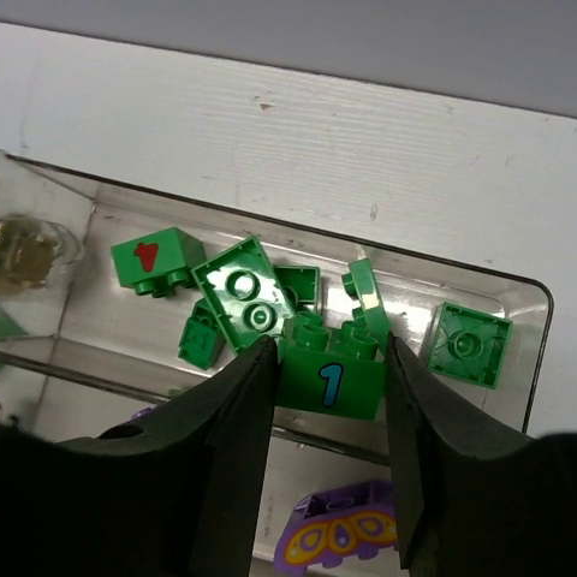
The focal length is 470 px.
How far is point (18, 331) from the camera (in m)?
0.22
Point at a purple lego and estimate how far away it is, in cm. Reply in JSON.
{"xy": [333, 525], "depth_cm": 19.8}
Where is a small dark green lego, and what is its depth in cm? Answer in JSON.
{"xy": [248, 301], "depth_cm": 20.5}
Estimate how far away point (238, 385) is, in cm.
10.2
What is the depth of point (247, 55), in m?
0.25
